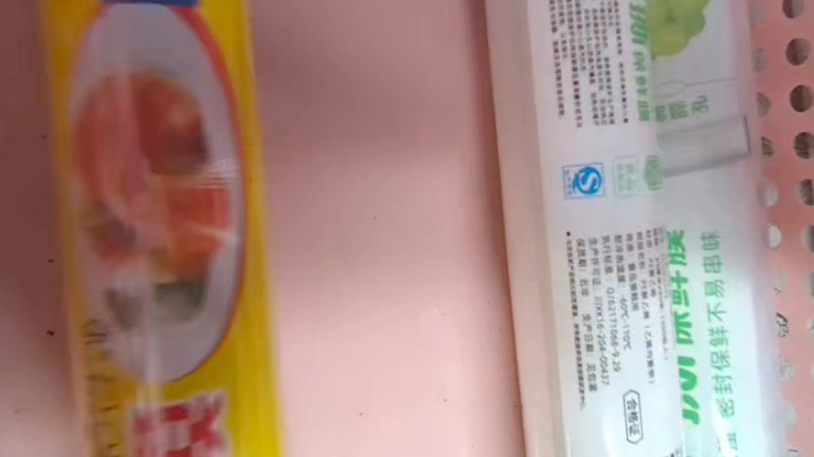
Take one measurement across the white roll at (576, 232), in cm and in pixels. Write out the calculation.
Physical size ≈ 4.4 cm
Opposite edges: (506, 239), (661, 225)
Size in pixels = sqrt((661 - 506)^2 + (239 - 225)^2) = 156 px
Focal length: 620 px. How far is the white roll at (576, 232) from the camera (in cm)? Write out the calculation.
Distance from the camera = focal length * physical size / size in pixels = 620 * 4.4 / 156 = 17.5 cm
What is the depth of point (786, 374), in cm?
21.6
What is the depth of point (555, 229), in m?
0.17
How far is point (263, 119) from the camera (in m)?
0.17
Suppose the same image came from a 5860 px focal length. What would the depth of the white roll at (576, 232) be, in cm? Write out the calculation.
Distance from the camera = focal length * physical size / size in pixels = 5860 * 4.4 / 156 = 165.3 cm
